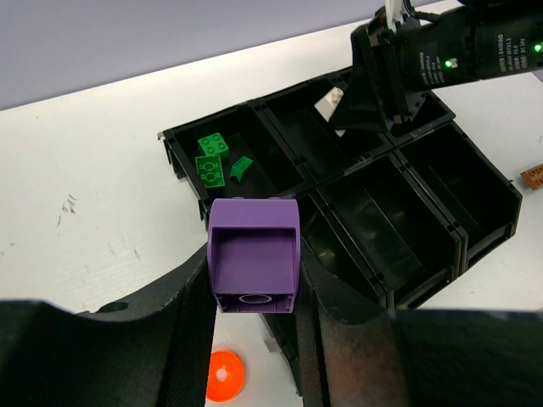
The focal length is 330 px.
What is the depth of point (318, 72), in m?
0.56
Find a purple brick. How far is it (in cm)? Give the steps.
Position in the image: (253, 246)
Endpoints: (207, 255), (299, 255)
Size in pixels = 299 − 207 = 92 px
True size ≈ 3.2 cm
Distance from the camera = focal length × true size / size in pixels = 330 × 3.2 / 92 = 11.5 cm
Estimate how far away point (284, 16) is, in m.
0.55
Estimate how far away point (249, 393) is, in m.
0.35
